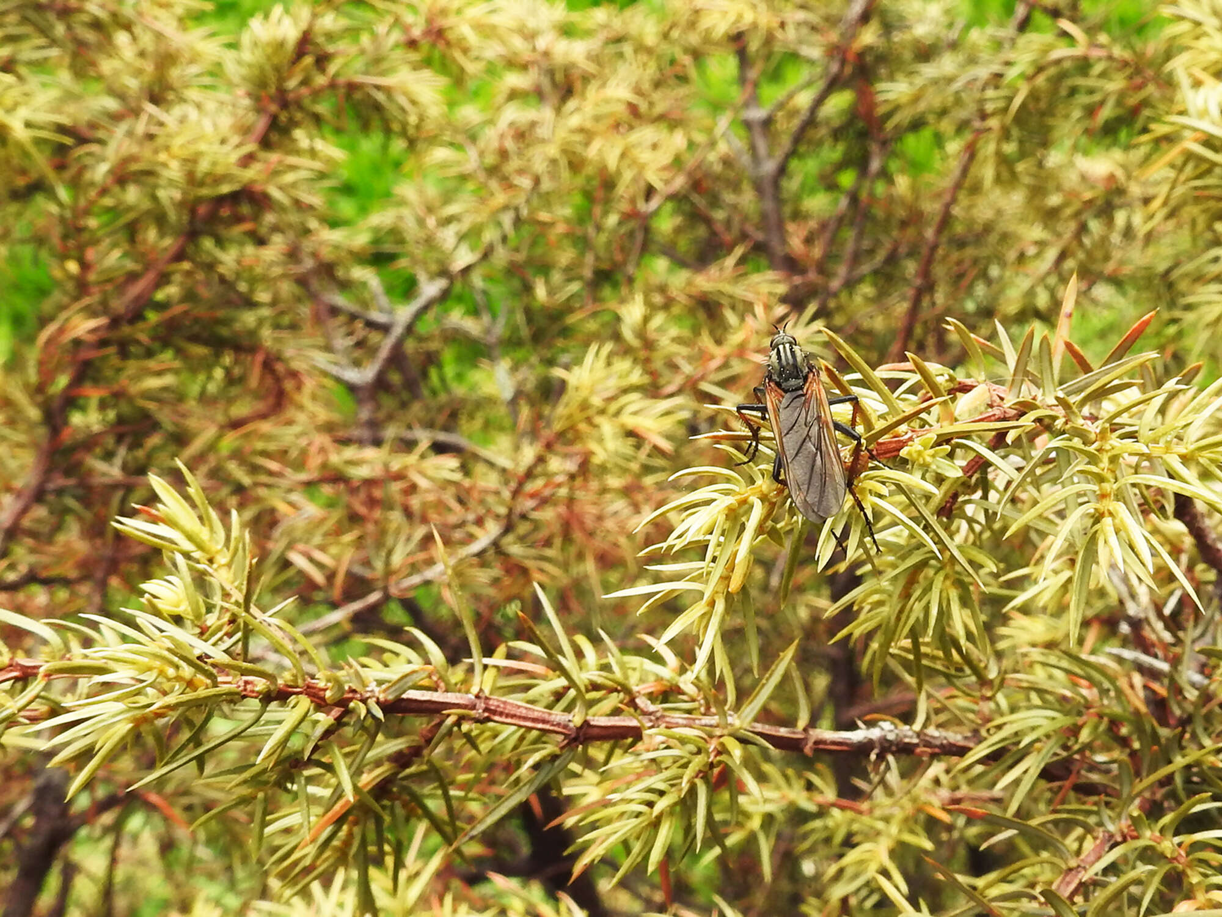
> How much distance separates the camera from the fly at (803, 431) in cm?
7.9 cm
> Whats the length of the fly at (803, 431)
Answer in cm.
1.4 cm
